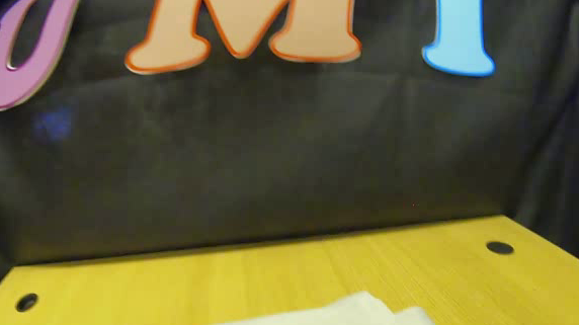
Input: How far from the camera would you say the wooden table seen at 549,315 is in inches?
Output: ~10.1 in
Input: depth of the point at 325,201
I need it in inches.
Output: ~20.5 in
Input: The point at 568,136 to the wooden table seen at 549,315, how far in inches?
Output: ~22.2 in
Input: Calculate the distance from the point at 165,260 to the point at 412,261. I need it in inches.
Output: ~15.4 in
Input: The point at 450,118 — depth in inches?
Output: ~20.6 in
